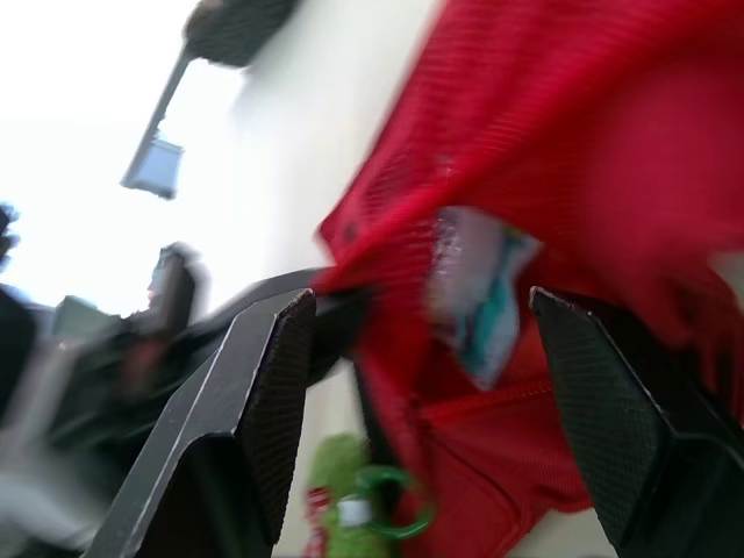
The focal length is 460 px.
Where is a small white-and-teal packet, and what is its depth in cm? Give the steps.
Location: (483, 292)
Edges: (427, 286), (517, 309)
Span in pixels = sqrt((517 - 427)^2 + (309 - 286)^2) = 93 px
Real span ≈ 2.5 cm
Depth = focal length * real span / span in pixels = 460 * 2.5 / 93 = 12.4 cm
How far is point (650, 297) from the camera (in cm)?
7.5
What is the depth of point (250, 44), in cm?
42.6
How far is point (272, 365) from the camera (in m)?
0.068
